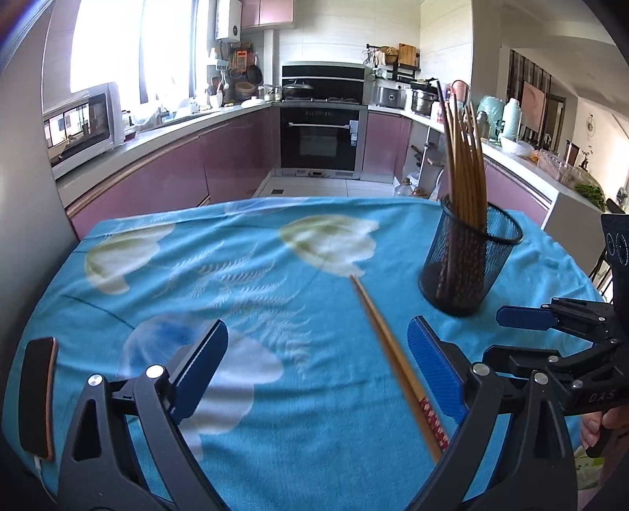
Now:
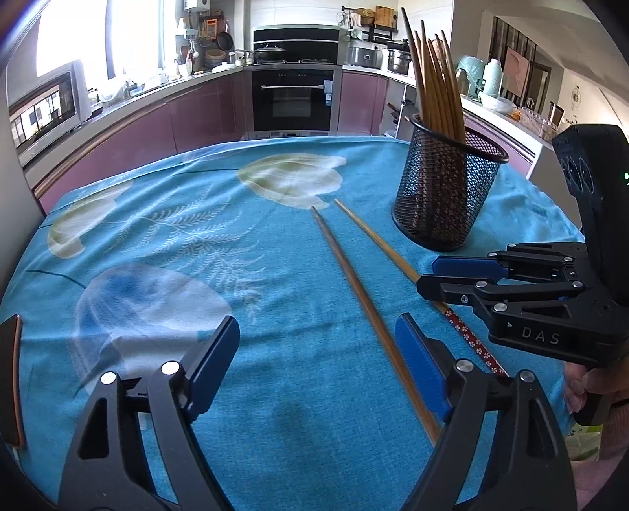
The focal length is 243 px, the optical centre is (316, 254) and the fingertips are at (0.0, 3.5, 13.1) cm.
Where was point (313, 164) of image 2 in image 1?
[349, 228]
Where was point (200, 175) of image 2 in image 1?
[243, 231]
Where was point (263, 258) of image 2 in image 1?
[309, 322]
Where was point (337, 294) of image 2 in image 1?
[371, 356]
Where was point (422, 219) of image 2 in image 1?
[445, 290]
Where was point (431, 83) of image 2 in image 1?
[462, 165]
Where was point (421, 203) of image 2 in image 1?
[445, 275]
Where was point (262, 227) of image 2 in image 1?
[307, 292]
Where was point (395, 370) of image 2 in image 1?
[414, 417]
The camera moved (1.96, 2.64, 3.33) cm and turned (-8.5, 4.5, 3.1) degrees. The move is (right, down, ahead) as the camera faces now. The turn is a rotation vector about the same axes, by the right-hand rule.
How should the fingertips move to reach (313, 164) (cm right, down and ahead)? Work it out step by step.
Same point in image 1: (349, 228)
Lens distortion: too large to triangulate
Depth ≈ 28.7 cm
Right of the camera ≈ -0.4 cm
Down from the camera ≈ -11.1 cm
From the fingertips = (right, down, depth) - fingertips = (-0.4, -11.1, 28.7) - (0.0, 3.5, 13.1) = (-0.4, -14.6, 15.6) cm
Between the fingers? no
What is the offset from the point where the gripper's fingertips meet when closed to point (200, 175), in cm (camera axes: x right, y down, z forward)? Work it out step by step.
Same point in image 1: (243, 231)
Lens distortion: too large to triangulate
Depth ≈ 26.0 cm
Right of the camera ≈ -14.1 cm
Down from the camera ≈ -9.5 cm
From the fingertips = (right, down, depth) - fingertips = (-14.1, -9.5, 26.0) - (0.0, 3.5, 13.1) = (-14.1, -13.0, 12.9) cm
Between the fingers? no
